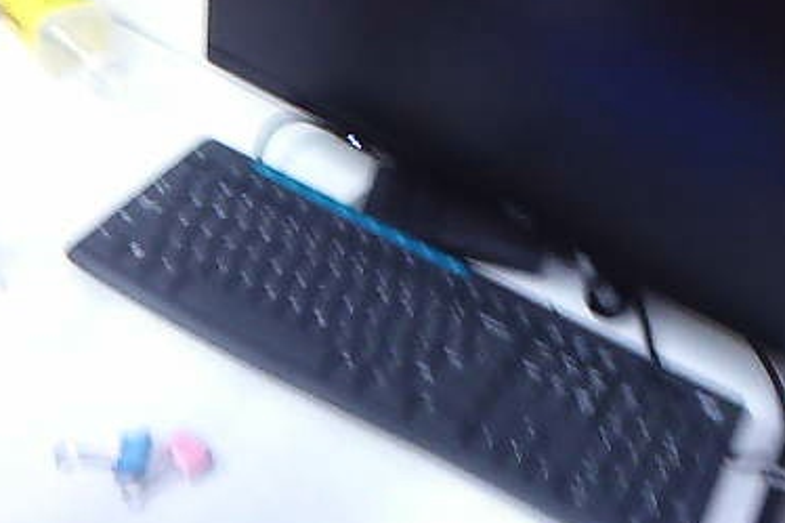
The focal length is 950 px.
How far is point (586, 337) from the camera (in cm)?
64.3
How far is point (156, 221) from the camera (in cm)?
65.1
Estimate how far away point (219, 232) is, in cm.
65.5
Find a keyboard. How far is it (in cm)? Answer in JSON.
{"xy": [303, 286], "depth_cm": 63.3}
